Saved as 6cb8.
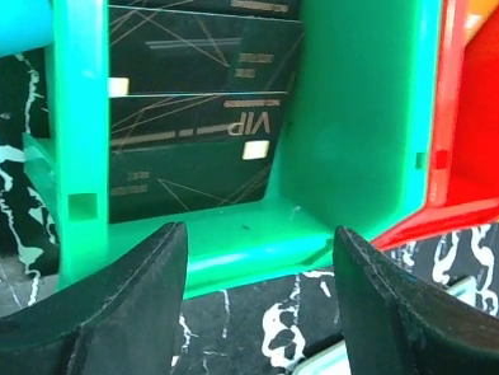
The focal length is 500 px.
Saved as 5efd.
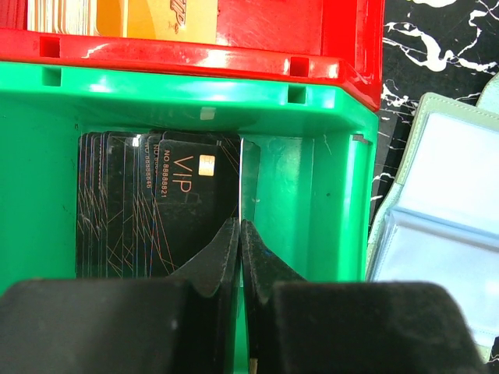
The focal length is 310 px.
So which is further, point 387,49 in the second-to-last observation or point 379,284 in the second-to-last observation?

point 387,49 in the second-to-last observation

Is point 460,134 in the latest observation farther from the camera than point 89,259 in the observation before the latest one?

yes

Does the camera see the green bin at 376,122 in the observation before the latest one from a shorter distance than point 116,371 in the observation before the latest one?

no

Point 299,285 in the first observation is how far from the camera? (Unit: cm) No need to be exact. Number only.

26

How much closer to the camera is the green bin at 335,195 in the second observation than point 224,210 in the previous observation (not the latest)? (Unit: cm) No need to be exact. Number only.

6

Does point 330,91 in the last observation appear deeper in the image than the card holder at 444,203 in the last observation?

no

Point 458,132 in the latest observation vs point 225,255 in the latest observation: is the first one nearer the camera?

no

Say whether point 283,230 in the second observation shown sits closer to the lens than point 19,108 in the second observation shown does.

no

